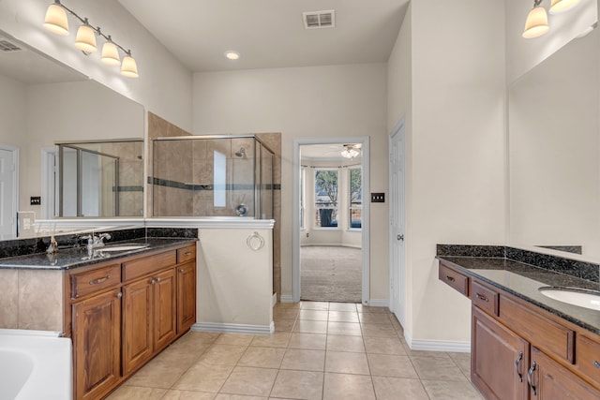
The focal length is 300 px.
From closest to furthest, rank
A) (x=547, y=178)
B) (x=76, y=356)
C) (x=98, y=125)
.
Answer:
1. (x=76, y=356)
2. (x=547, y=178)
3. (x=98, y=125)

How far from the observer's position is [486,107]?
8.32 ft

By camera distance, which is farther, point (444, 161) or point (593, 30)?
point (444, 161)

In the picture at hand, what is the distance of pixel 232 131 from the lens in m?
4.12

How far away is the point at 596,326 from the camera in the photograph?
1022 mm

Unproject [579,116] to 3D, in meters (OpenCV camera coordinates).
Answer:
(1.62, -0.48, 1.75)

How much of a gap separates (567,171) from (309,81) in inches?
116

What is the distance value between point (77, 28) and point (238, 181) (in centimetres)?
199

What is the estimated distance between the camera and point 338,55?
370 centimetres

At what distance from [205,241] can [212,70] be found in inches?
96.6

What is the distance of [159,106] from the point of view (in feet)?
11.2

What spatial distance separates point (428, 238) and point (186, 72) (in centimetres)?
360

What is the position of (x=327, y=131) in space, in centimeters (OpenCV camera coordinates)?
(36, -89, 395)

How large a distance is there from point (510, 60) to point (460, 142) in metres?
0.74

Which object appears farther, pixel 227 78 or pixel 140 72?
pixel 227 78

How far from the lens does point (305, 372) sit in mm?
2258

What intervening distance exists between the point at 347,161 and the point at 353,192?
925mm

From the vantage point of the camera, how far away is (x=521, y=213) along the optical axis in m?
2.32

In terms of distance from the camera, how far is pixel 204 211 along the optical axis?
144 inches

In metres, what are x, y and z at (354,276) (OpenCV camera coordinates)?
(0.96, 1.35, 5.29)

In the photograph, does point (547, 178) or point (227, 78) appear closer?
point (547, 178)

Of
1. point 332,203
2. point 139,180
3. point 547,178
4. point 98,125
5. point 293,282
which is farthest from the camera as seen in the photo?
point 332,203

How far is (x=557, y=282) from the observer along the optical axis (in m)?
1.63
